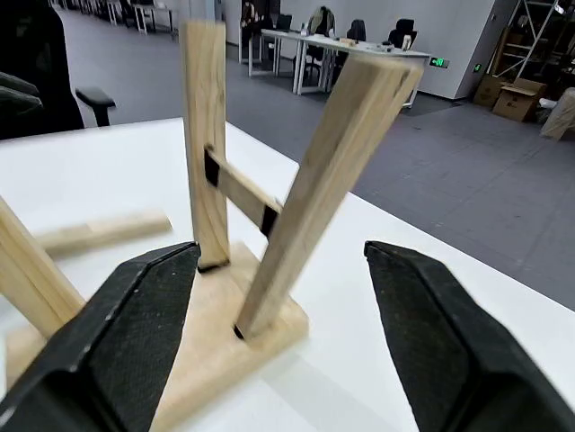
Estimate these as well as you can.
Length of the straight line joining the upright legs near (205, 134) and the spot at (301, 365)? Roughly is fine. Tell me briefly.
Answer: I'd say 234 millimetres.
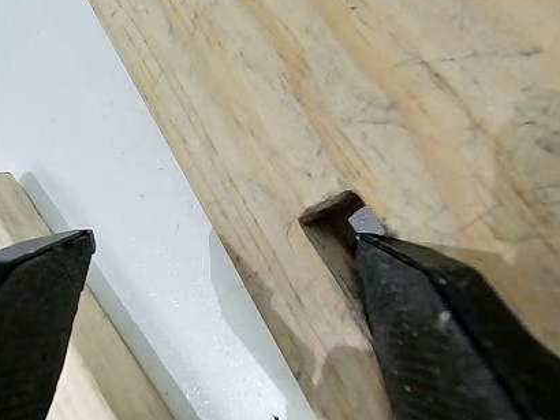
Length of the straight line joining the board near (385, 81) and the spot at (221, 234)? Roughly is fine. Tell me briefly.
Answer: I'd say 52 millimetres.
